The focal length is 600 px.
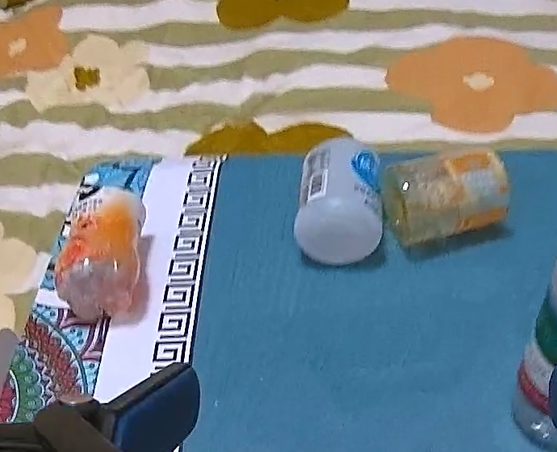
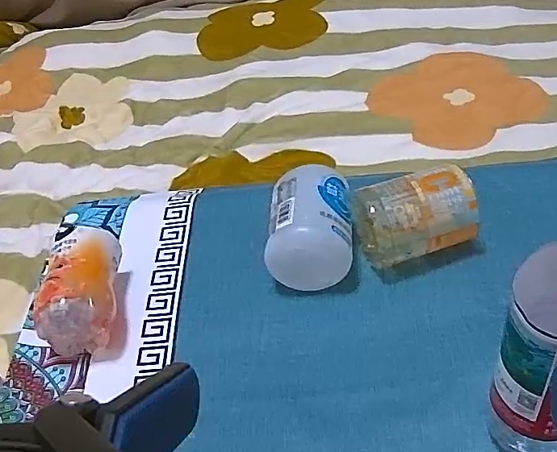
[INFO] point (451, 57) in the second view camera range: 40 inches
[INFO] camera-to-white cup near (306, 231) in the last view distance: 16 inches
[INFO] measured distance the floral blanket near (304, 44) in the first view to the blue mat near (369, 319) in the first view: 29 inches
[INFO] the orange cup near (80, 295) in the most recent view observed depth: 15 inches
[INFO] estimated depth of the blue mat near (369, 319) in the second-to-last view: 16 inches
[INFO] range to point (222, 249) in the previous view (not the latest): 18 inches
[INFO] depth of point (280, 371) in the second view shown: 15 inches
